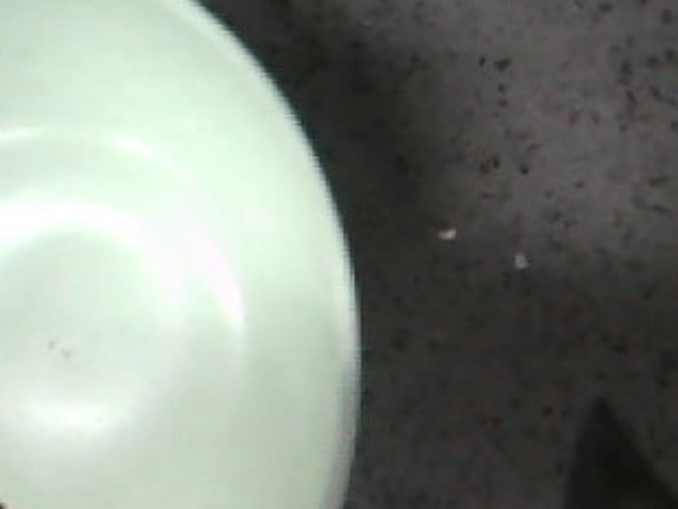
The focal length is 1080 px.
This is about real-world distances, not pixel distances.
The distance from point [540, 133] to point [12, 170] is 10 cm.
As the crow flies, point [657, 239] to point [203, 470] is 9 cm.
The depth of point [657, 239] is 20 cm.
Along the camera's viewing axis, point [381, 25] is 21 cm out.
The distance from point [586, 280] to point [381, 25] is 6 cm.
